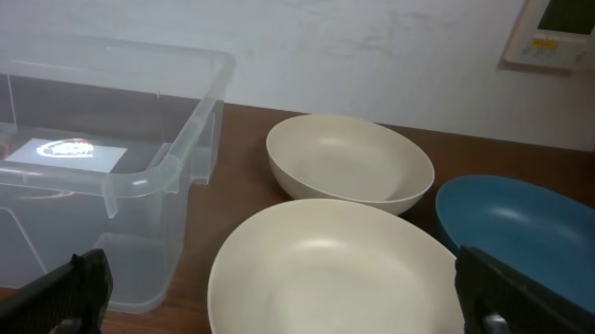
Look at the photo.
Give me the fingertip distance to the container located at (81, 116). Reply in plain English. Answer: approx 44.9 centimetres
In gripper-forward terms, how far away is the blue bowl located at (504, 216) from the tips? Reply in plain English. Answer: 24.6 centimetres.
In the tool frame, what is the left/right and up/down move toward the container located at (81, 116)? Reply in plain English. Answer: It's 26.0 centimetres left and 8.7 centimetres down in the gripper's frame.
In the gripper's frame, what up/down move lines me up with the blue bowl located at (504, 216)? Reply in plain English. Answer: Go 16.4 centimetres down.
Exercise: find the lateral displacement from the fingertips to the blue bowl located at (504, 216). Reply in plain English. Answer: About 25.8 centimetres right, I think.
